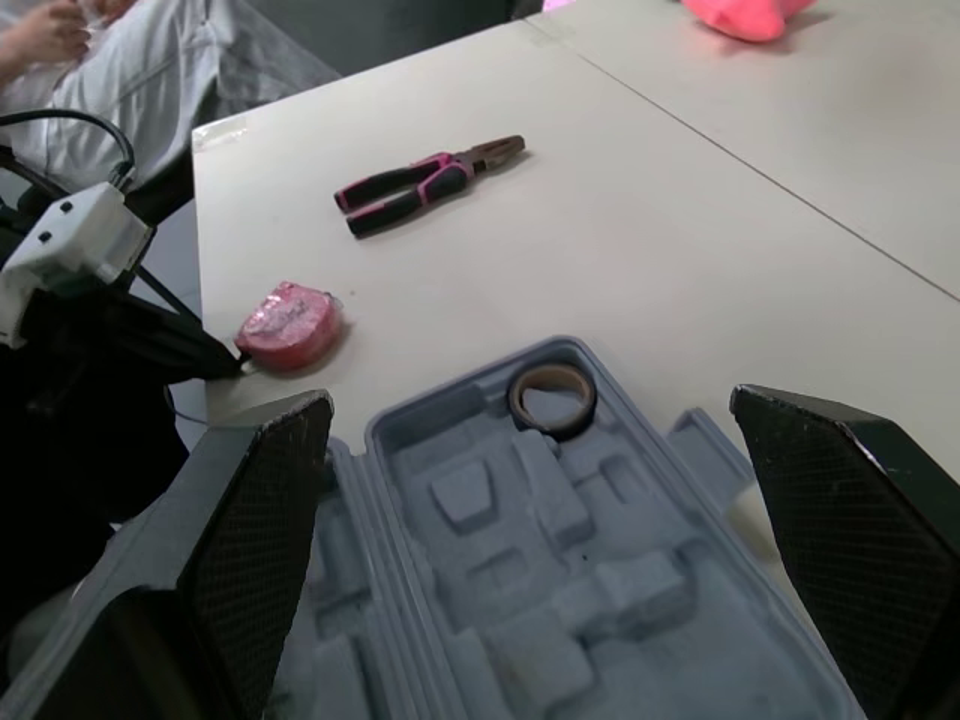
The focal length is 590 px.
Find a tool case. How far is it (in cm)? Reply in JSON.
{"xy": [504, 573], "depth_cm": 24.1}
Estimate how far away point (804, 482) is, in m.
0.081
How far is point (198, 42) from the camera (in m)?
0.982
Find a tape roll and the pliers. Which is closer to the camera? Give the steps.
Tape roll: pixel (555, 375), depth ≈ 30.1 cm
Pliers: pixel (441, 176), depth ≈ 43.8 cm
Compare the depths: 30.1 < 43.8
Answer: tape roll
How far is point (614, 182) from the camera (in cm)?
42.7
